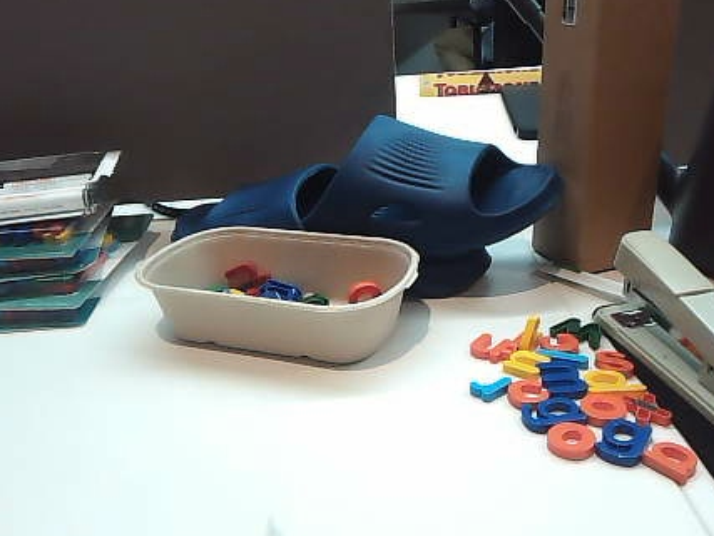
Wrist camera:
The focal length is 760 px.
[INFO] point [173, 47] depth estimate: 68.2 centimetres.
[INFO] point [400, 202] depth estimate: 53.8 centimetres.
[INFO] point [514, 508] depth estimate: 35.2 centimetres.
